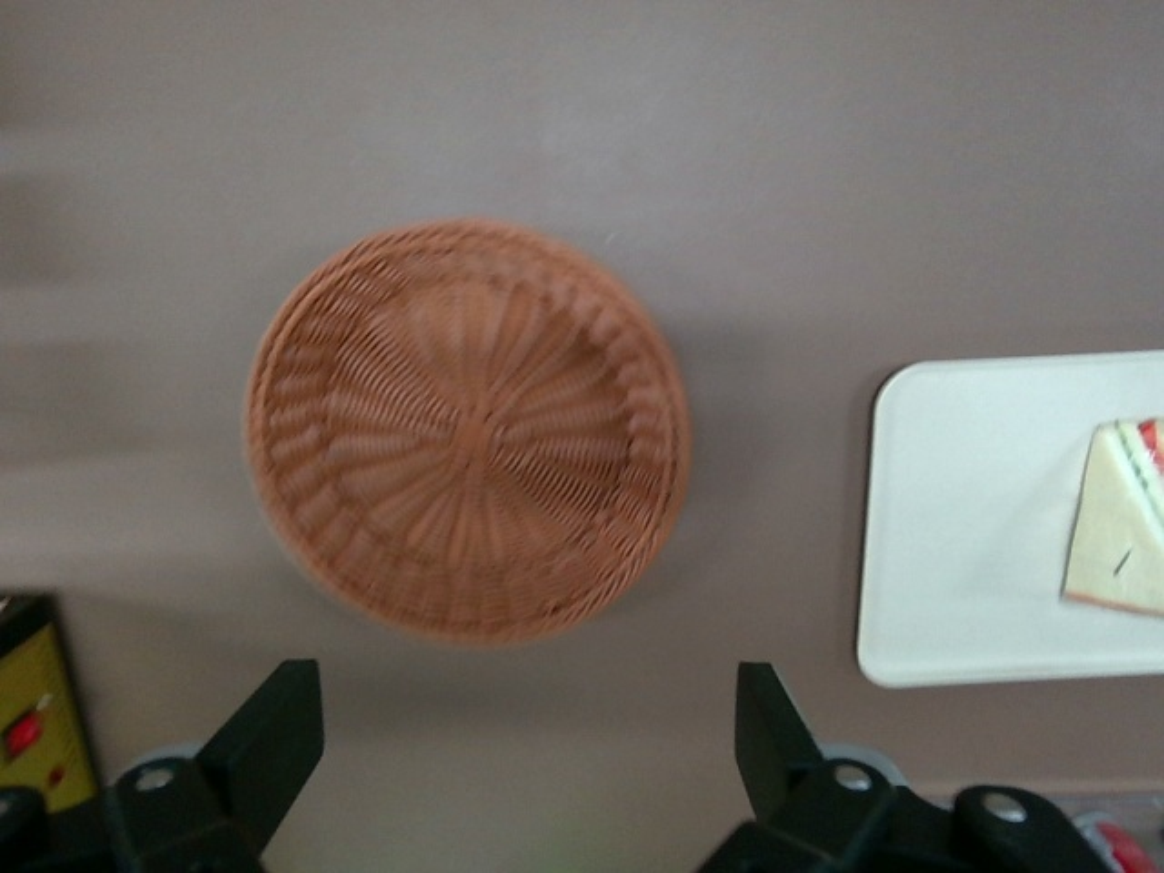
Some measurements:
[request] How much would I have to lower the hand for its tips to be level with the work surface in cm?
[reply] 35.8 cm
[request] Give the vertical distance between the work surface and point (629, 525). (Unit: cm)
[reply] 4.0 cm
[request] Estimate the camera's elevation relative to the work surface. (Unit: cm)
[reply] 49.9 cm
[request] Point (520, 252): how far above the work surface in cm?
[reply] 5.7 cm
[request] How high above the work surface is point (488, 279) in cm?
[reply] 1.6 cm
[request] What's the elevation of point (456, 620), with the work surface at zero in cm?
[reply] 4.6 cm
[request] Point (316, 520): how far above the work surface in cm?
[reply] 3.6 cm
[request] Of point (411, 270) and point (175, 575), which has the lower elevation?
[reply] point (175, 575)
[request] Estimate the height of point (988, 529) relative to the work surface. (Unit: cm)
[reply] 0.0 cm
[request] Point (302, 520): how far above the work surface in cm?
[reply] 4.3 cm
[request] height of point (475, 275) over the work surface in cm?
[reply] 1.9 cm
